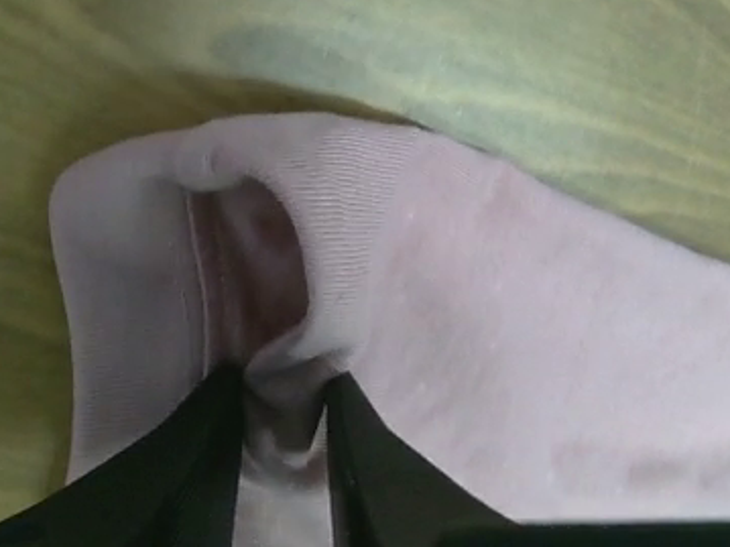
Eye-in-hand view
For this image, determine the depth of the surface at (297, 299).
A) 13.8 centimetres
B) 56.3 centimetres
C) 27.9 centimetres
A)

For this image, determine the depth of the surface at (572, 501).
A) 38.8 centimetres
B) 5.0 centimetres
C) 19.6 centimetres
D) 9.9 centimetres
C)

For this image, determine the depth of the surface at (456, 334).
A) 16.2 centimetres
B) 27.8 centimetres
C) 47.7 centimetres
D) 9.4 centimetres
A)

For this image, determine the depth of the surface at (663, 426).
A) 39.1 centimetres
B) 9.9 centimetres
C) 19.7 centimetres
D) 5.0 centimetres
C)

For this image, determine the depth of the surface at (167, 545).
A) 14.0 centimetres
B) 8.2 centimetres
B)

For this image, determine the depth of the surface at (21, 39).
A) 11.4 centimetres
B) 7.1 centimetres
A)

